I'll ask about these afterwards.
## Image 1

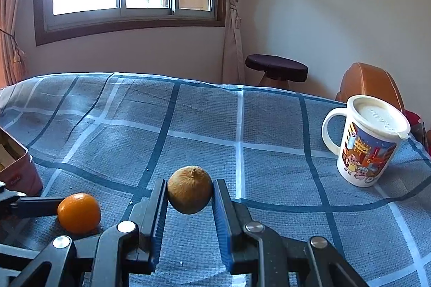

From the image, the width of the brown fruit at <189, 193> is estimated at 24 mm.
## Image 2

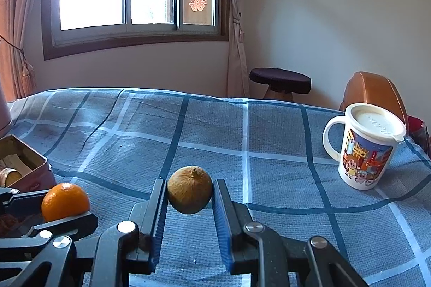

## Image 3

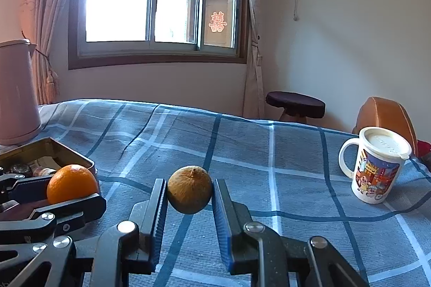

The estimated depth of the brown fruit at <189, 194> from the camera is 105 mm.
